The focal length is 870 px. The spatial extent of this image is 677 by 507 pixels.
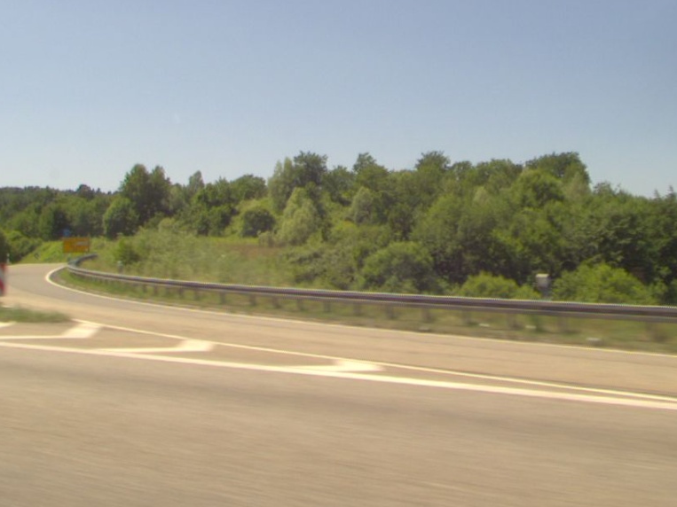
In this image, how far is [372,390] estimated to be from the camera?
9317mm

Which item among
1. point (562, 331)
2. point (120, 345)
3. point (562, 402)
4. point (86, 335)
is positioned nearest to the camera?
point (562, 402)

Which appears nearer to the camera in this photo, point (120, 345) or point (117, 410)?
point (117, 410)

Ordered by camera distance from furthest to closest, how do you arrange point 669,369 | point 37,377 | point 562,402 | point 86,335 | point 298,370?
point 86,335 → point 669,369 → point 298,370 → point 37,377 → point 562,402

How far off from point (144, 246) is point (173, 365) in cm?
5298

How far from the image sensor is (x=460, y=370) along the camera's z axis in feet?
36.6

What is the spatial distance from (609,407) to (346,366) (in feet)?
12.1

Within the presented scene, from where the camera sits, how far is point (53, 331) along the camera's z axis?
16.0 metres

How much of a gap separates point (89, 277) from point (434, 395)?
39931 mm

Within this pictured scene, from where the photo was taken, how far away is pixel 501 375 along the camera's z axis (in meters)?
10.6

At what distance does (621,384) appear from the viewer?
1001 cm

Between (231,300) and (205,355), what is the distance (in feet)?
57.3

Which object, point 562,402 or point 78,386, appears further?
point 78,386

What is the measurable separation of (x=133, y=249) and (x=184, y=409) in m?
53.6

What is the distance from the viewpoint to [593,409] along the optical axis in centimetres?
840

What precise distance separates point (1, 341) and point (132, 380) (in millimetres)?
5172

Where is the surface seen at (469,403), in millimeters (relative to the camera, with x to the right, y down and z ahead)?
(1290, 1417, 8570)

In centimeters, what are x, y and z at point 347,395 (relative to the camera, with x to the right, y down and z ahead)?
(10, 140, 893)

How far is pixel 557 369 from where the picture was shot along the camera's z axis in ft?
37.8

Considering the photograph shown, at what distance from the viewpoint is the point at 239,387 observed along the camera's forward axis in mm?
9525

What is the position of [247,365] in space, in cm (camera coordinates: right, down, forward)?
(-117, 139, 1123)

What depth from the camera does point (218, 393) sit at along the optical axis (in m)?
9.06
